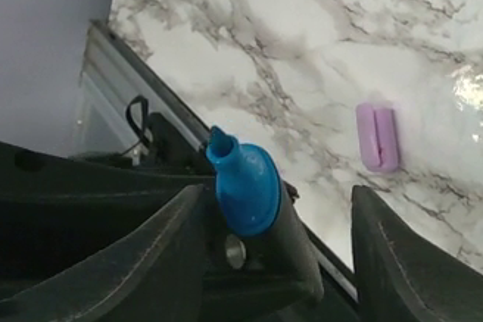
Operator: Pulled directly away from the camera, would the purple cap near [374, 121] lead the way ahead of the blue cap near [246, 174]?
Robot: Yes
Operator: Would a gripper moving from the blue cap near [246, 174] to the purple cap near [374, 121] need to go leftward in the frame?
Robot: No
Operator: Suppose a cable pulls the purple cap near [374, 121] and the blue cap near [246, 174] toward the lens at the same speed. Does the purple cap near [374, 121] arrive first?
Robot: No
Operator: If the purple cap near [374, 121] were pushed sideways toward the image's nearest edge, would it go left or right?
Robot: Right
